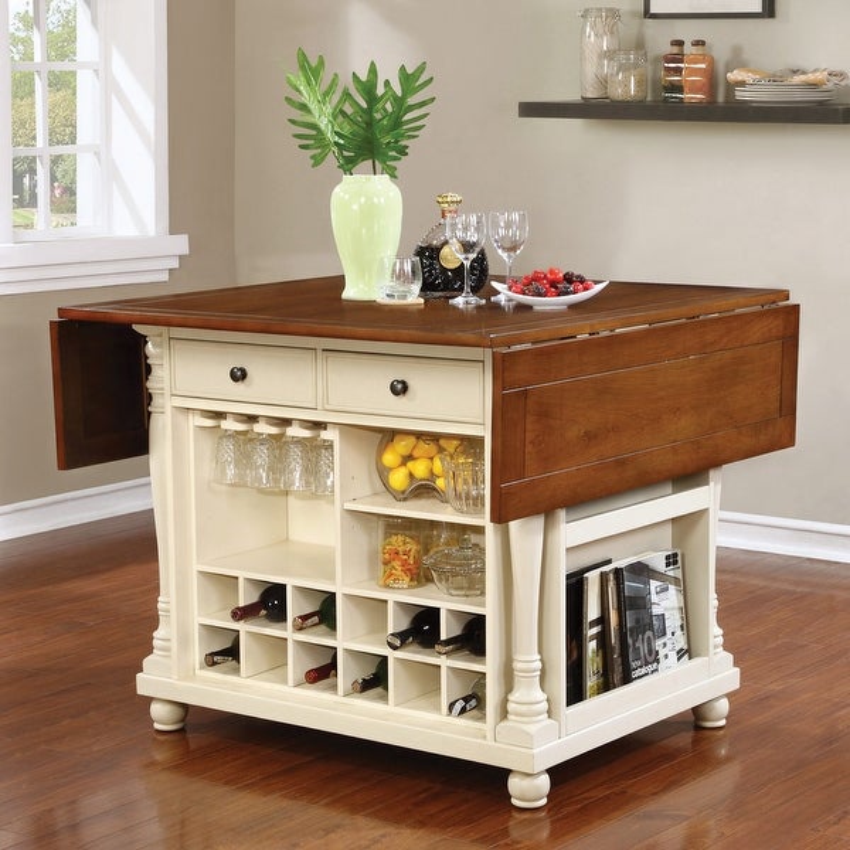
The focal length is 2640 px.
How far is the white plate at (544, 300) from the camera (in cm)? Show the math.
Edges: (491, 285), (608, 285)
Real size ≈ 21.9 cm
Size in pixels = 608 - 491 = 117 px
Distance from the camera = focal length × real size / size in pixels = 2640 × 21.9 / 117 = 494.2 cm
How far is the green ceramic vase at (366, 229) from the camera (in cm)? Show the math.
Edges: (366, 174), (366, 300)
Real size ≈ 25.1 cm
Size in pixels = 300 - 174 = 126 px
Distance from the camera = focal length × real size / size in pixels = 2640 × 25.1 / 126 = 525.9 cm
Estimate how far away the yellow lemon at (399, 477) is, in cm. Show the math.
Edges: (401, 465), (401, 492)
Real size ≈ 5.0 cm
Size in pixels = 492 - 465 = 27 px
Distance from the camera = focal length × real size / size in pixels = 2640 × 5.0 / 27 = 488.9 cm
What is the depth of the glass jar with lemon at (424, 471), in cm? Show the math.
Edges: (377, 447), (462, 447)
Real size ≈ 15.8 cm
Size in pixels = 462 - 377 = 85 px
Distance from the camera = focal length × real size / size in pixels = 2640 × 15.8 / 85 = 490.7 cm
